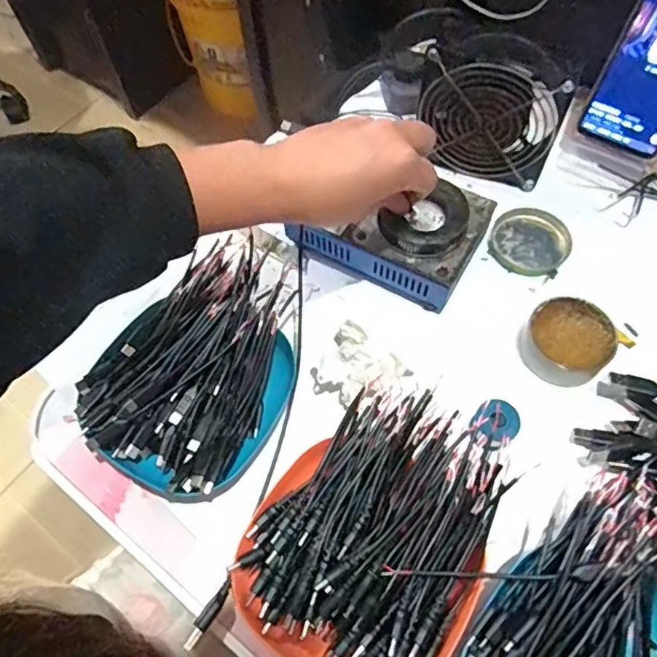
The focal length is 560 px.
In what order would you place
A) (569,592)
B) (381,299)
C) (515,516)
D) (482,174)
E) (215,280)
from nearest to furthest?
(569,592), (515,516), (215,280), (381,299), (482,174)

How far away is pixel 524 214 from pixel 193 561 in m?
0.389

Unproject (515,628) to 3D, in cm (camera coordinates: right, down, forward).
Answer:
(10.5, 16.9, 31.5)

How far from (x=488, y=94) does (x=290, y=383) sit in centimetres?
28.4

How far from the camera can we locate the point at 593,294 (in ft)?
1.504

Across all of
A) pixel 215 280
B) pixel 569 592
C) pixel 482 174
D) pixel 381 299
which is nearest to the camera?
pixel 569 592

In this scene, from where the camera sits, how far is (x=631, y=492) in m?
0.338

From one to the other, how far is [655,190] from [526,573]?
1.203ft

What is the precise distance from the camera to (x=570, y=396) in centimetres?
42.0

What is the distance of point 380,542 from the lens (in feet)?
1.111

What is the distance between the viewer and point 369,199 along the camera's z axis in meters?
0.361

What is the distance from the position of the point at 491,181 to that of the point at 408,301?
0.493ft

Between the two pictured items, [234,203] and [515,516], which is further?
[515,516]

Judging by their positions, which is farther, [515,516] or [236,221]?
[515,516]

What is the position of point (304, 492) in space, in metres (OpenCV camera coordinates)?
(-0.015, 0.104, 0.358)

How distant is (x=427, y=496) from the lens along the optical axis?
35.2 cm

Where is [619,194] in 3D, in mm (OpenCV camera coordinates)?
(261, -120, 503)

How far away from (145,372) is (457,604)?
25.3cm

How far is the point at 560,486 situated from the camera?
388 millimetres

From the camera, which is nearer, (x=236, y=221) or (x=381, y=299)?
(x=236, y=221)

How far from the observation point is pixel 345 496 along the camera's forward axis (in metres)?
0.354

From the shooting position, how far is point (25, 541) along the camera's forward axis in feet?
2.970

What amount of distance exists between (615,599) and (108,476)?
333mm
